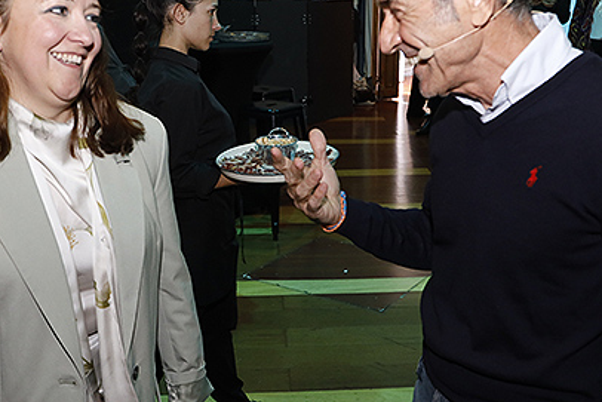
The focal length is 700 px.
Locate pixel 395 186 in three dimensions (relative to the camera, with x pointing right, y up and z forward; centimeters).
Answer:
(72, 11, 538)

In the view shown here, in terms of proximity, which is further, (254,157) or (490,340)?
(254,157)

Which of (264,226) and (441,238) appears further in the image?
(264,226)

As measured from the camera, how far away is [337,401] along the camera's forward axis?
2.79 meters

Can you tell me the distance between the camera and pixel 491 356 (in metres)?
1.19

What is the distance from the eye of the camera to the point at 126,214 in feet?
4.29

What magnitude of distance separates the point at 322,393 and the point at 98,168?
1798 millimetres

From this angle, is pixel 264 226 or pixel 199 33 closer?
pixel 199 33

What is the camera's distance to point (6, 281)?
1.17 metres

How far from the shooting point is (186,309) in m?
1.51

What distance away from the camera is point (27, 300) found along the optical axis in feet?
3.88

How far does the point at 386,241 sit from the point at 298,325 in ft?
6.63

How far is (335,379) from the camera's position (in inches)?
116

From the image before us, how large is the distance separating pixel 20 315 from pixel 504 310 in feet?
2.65

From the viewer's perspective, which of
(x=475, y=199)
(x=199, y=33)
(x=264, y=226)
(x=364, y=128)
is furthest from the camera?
(x=364, y=128)

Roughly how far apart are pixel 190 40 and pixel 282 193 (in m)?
3.21

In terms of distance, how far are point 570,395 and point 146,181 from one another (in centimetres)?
85

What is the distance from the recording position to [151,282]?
1.38 meters

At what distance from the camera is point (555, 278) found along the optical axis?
1.11 meters

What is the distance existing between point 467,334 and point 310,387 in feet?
5.75

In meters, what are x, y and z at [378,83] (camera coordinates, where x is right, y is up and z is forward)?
(1.04, 1.57, 9.37)

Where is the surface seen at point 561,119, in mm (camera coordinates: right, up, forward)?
(394, 124, 1069)

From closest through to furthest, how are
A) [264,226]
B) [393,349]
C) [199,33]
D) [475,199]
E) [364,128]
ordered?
[475,199] < [199,33] < [393,349] < [264,226] < [364,128]
